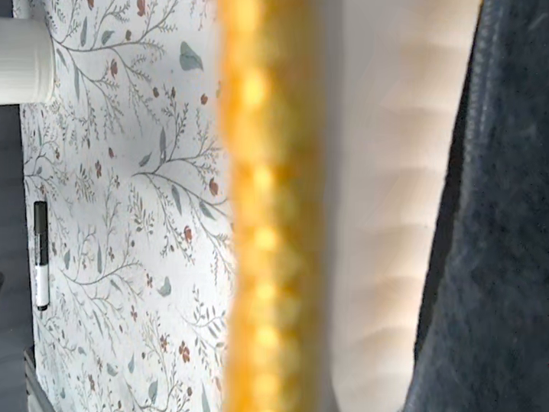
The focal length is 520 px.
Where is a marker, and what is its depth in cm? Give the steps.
Pixel: (39, 204)
Opposite edges: (41, 200), (41, 309)
Span in the image = 309 − 200 = 109 px
Physical span ≈ 14.0 cm
Distance = focal length × physical span / span in the image = 520 × 14.0 / 109 = 66.8 cm
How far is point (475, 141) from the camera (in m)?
0.16
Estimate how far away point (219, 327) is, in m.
0.36
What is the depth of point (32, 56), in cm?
55.6
